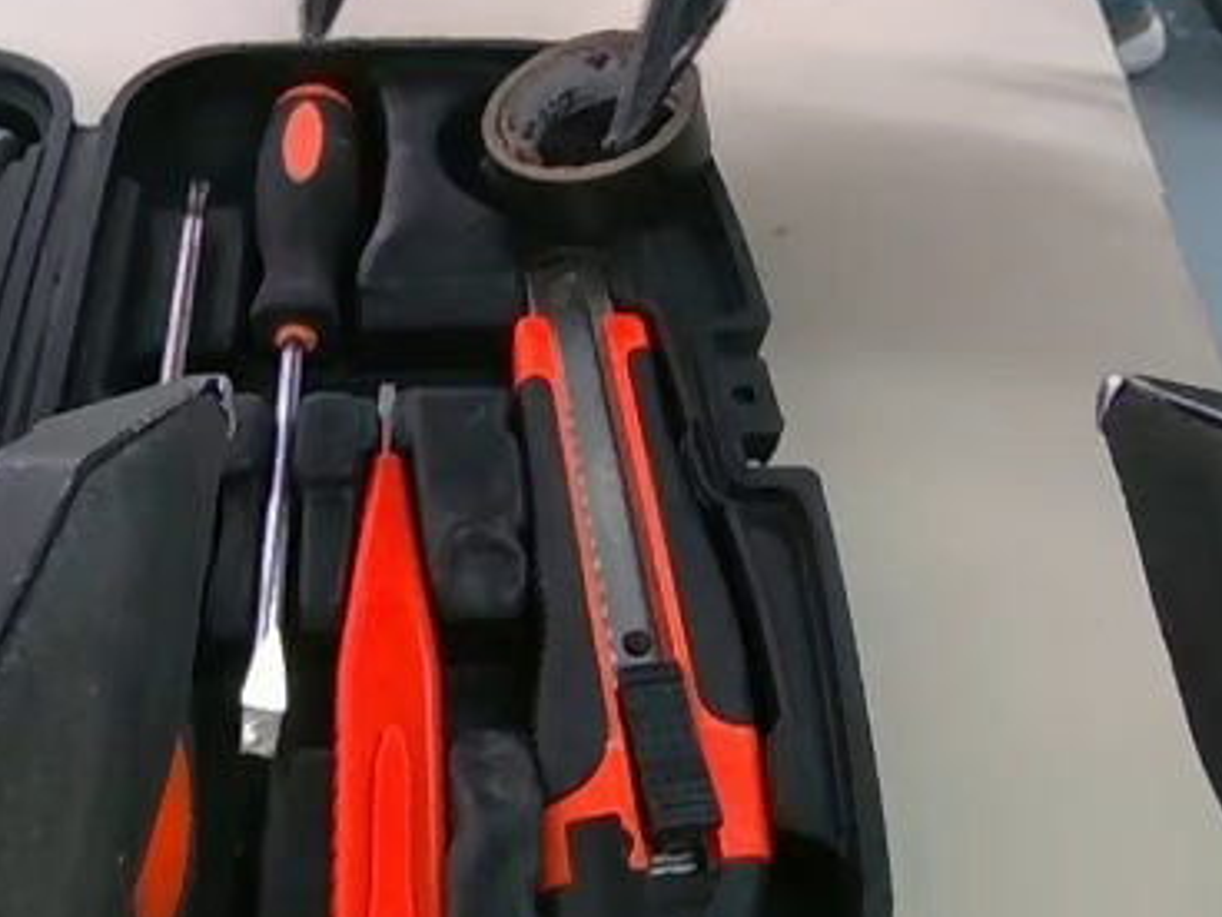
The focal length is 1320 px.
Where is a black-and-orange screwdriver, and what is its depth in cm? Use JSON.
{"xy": [310, 184], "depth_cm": 29.7}
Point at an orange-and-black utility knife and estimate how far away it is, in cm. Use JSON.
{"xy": [649, 749], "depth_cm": 21.1}
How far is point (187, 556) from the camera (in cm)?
9.2
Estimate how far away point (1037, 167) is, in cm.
35.9
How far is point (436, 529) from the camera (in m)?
0.239
